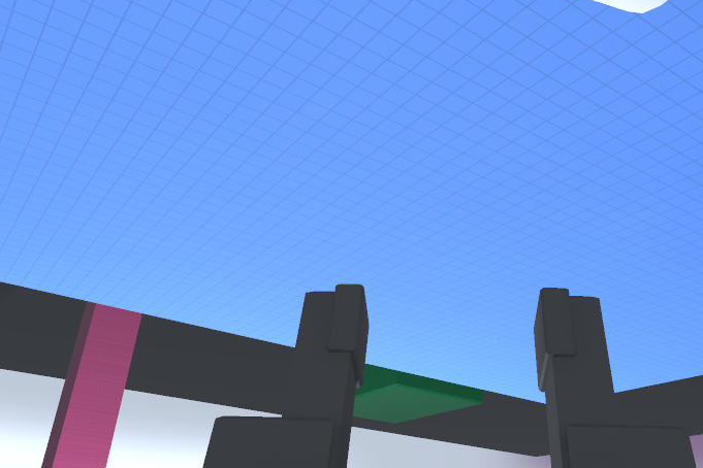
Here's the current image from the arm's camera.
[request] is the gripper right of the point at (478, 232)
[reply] no
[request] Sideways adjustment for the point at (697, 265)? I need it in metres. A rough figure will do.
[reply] Should be 0.12m to the right.
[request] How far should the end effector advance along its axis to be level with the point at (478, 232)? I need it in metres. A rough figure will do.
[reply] About 0.13m.
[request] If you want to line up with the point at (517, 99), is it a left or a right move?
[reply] My answer: right.
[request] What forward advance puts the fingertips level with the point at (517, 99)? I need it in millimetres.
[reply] Around 102mm forward.
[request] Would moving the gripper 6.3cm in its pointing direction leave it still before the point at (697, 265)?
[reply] yes
